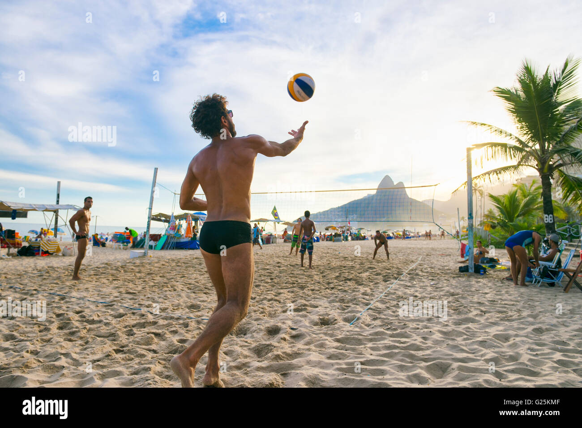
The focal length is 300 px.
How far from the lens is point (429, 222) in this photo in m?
11.7

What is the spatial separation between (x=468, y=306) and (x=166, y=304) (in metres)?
3.74

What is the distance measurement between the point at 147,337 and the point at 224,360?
2.78ft

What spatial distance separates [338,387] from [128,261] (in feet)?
28.1

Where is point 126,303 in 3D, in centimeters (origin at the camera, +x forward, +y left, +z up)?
(377, 205, -111)

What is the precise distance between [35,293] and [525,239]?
8.00 m

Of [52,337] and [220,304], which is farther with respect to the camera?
[52,337]

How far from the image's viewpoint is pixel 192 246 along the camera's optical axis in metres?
15.3

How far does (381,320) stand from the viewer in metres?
3.14

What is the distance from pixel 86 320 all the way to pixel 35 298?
1.55 meters

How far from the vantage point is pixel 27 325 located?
112 inches

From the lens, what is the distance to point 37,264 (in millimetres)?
8070

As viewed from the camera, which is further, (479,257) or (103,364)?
(479,257)

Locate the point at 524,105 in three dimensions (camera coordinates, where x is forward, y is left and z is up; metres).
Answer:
(7.45, -5.75, 2.67)

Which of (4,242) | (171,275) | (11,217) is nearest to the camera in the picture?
(171,275)

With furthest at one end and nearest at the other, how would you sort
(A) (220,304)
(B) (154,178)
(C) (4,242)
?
(C) (4,242) → (B) (154,178) → (A) (220,304)

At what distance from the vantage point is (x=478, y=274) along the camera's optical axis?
261 inches

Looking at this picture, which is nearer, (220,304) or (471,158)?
(220,304)

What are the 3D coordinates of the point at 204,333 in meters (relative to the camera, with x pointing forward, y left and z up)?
(1.51, 0.43, -0.60)

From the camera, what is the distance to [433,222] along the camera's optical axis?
9.27 metres

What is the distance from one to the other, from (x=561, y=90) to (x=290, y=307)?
8.43 metres

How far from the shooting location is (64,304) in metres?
3.68

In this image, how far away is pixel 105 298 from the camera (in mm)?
4000
